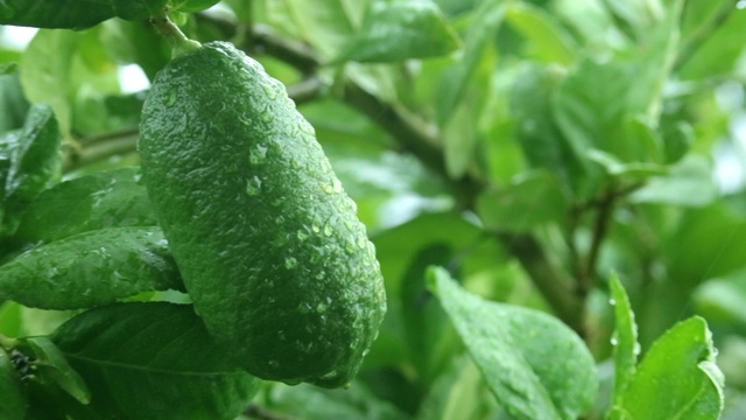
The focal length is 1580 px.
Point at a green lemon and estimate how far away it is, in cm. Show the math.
Location: (258, 219)
Edge pixels: (181, 56), (337, 385)
Size in pixels = √((337 - 181)² + (385 - 56)²) = 364 px
Real size ≈ 9.2 cm
Distance = focal length · real size / size in pixels = 1580 · 9.2 / 364 = 39.9 cm
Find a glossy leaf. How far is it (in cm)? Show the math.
Location: (86, 207)
Edge pixels: (20, 224), (146, 191)
Size in pixels = √((146 - 20)² + (224 - 191)²) = 130 px
Real size ≈ 3.7 cm
Distance = focal length · real size / size in pixels = 1580 · 3.7 / 130 = 45.0 cm
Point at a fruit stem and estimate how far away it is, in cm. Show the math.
Location: (174, 35)
Edge pixels: (153, 16), (191, 50)
Size in pixels = √((191 - 153)² + (50 - 16)²) = 51 px
Real size ≈ 1.3 cm
Distance = focal length · real size / size in pixels = 1580 · 1.3 / 51 = 40.3 cm
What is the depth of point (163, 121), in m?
0.400
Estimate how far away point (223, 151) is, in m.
0.396
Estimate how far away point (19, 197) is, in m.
0.462
